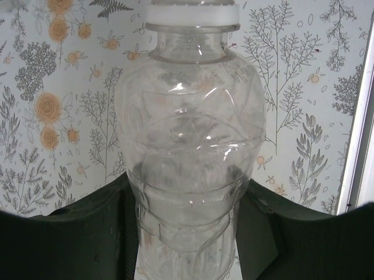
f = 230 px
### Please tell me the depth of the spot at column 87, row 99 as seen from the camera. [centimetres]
30.3 centimetres

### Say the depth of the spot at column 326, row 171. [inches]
10.0 inches

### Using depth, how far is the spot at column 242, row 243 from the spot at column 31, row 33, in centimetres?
37.2 centimetres

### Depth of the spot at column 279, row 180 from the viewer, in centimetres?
26.4 centimetres

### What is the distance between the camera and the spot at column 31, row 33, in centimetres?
31.2 centimetres

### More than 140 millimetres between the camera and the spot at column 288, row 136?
Yes

